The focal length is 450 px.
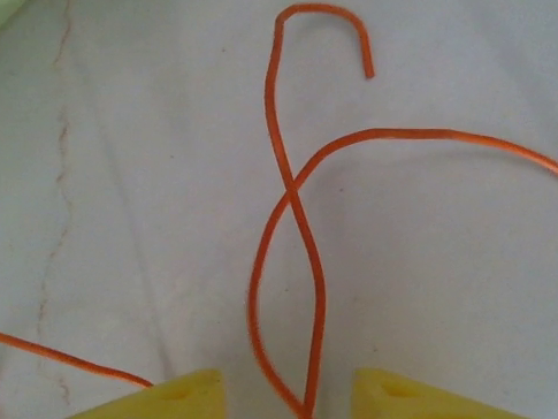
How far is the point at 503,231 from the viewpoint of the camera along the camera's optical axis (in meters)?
0.096

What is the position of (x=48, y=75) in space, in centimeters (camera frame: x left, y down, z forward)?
(5.6, -3.3, 11.1)

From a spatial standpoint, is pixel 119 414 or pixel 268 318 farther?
pixel 268 318

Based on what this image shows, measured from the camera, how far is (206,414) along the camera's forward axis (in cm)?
7.5

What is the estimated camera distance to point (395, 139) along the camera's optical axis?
0.326ft

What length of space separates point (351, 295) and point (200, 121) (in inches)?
2.06

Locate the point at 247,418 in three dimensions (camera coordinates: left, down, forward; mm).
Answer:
(7, 48, 102)

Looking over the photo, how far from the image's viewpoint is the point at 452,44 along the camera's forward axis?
0.098 meters

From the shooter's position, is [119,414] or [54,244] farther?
[54,244]

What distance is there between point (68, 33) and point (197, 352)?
0.082 meters

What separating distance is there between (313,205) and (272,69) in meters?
0.032

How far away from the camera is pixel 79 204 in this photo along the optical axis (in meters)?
0.109

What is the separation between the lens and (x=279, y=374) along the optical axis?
102 mm

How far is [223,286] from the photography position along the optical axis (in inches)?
4.08

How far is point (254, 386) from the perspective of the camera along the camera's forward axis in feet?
0.335
